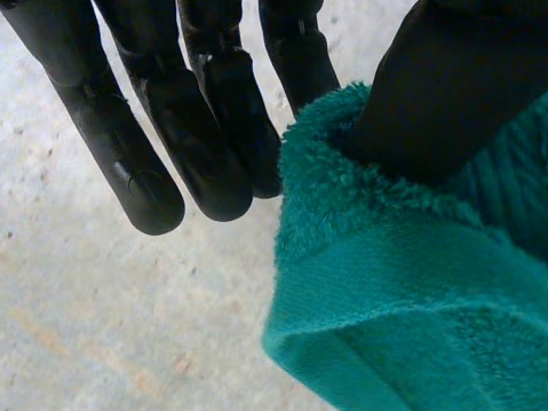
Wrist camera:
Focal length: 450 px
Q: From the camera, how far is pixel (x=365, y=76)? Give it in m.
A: 0.802 metres.
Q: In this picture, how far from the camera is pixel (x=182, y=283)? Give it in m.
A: 0.689 metres.
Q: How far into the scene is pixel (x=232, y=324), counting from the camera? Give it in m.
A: 0.679 metres.
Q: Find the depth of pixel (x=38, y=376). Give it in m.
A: 0.639 metres.
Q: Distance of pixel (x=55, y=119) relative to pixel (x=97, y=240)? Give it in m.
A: 0.218 metres.
